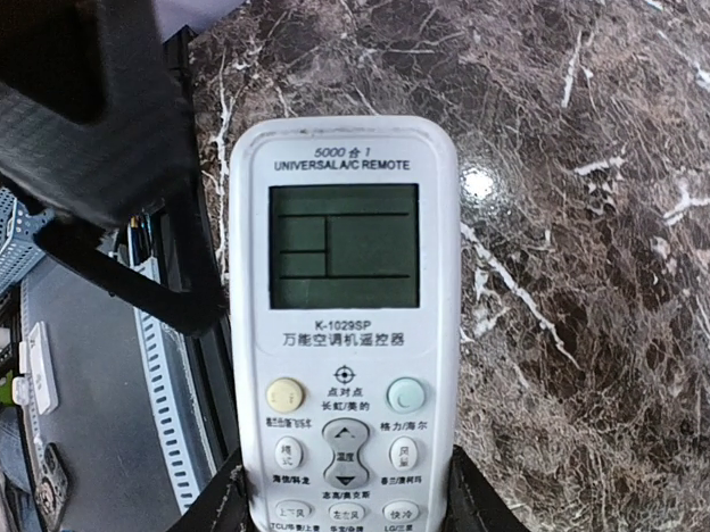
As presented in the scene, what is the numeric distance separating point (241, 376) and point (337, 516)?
0.039 meters

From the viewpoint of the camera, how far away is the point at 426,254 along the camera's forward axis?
76mm

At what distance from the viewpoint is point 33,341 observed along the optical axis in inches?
17.84

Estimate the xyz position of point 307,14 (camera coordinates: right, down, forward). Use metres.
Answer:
(-0.051, -0.280, 0.370)

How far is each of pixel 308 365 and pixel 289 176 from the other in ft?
0.124

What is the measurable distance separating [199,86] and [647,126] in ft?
1.521

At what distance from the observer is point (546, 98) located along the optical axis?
253 millimetres

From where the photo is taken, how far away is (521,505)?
206mm

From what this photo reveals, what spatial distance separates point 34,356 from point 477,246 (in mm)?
617

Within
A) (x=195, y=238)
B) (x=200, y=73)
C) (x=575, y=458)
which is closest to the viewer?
(x=195, y=238)

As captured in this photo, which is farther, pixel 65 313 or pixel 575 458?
pixel 65 313

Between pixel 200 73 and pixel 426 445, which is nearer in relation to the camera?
pixel 426 445

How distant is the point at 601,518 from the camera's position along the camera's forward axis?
182 millimetres

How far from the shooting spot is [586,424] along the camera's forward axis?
20.3 cm

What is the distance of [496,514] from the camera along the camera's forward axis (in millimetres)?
61

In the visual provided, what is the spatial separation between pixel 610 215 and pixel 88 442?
23.21 inches

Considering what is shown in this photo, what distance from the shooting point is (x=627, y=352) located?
0.202 m

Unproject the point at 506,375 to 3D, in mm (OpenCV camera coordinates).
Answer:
(97, 70, 230)

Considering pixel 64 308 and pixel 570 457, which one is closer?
pixel 570 457

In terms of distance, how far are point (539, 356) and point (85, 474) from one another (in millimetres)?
533

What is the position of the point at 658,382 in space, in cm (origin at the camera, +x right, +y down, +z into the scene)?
(19.3, 7.3, 18.9)

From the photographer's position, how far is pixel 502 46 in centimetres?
27.4

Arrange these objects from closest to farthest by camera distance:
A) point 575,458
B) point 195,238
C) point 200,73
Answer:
point 195,238
point 575,458
point 200,73
